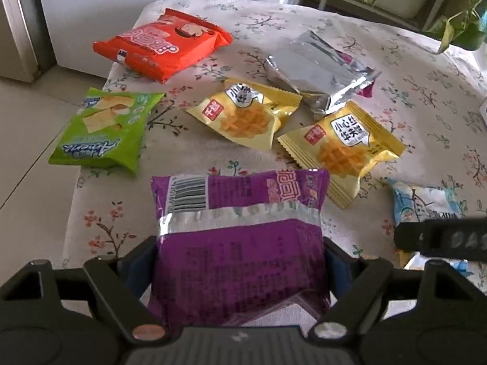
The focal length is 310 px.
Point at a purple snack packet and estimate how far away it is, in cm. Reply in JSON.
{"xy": [239, 221], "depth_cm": 12.5}
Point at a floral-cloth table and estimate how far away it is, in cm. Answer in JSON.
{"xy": [429, 89], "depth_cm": 32.6}
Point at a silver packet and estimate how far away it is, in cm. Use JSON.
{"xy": [317, 73], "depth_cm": 24.3}
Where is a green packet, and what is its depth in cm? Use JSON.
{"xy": [104, 135], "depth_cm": 20.0}
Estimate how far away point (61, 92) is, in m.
0.64
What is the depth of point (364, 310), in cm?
6.6
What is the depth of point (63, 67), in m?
0.69
